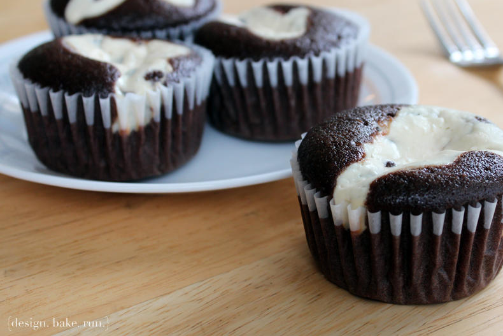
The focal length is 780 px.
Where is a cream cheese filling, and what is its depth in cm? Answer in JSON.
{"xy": [423, 147], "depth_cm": 24.0}
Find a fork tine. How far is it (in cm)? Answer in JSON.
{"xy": [475, 25], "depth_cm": 40.2}
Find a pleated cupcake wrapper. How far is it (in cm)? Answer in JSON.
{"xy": [425, 240], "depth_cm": 21.8}
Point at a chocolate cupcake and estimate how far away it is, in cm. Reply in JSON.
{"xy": [409, 201], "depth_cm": 21.2}
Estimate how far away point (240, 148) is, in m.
0.319
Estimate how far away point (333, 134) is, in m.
0.238
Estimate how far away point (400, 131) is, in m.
0.243
